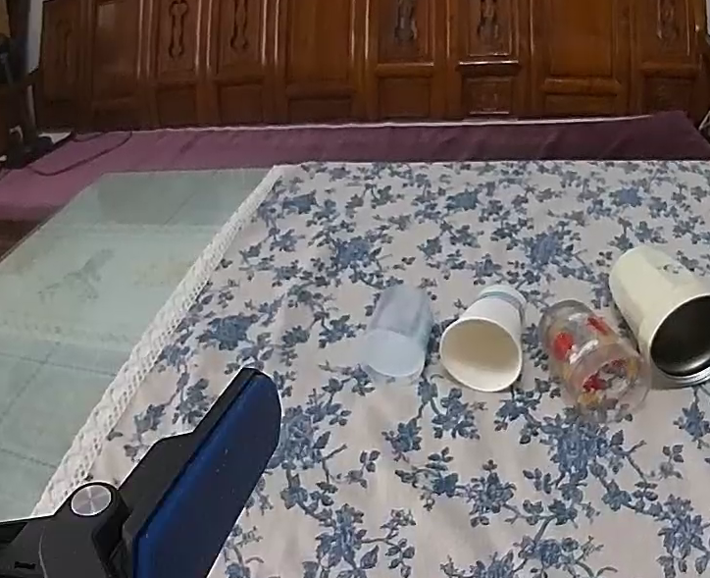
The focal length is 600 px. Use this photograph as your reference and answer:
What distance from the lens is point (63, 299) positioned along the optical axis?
29.19 inches

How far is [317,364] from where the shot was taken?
579mm

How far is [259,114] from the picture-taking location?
172.3cm

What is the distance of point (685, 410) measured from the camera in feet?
1.464

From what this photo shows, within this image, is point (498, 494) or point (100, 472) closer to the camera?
point (498, 494)

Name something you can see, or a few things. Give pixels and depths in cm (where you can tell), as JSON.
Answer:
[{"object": "carved wooden sofa", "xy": [379, 44], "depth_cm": 156.6}, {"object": "cream steel-lined tumbler", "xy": [675, 313]}, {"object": "clear plastic cup", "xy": [397, 332]}, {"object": "bare glass tabletop", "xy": [134, 260]}, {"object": "white paper cup", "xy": [483, 337], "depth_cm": 50.4}, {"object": "blue-flowered tablecloth", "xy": [527, 514], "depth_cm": 39.9}]

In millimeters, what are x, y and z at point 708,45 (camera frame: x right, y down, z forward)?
(872, -610, 1243)

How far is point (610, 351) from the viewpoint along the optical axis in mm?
443

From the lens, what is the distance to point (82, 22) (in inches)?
71.00

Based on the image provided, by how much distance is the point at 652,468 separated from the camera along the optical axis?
40.6 centimetres

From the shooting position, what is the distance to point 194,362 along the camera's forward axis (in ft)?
1.961

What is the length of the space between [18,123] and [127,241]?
1.338 m

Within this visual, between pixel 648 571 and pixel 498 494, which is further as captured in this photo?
pixel 498 494

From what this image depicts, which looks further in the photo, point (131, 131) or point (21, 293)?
point (131, 131)

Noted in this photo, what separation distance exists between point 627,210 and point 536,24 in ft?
2.953

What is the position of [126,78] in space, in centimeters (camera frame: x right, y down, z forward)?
(-78.7, -64.3, 181.9)

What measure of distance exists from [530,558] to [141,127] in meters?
1.831

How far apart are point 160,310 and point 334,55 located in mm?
1139
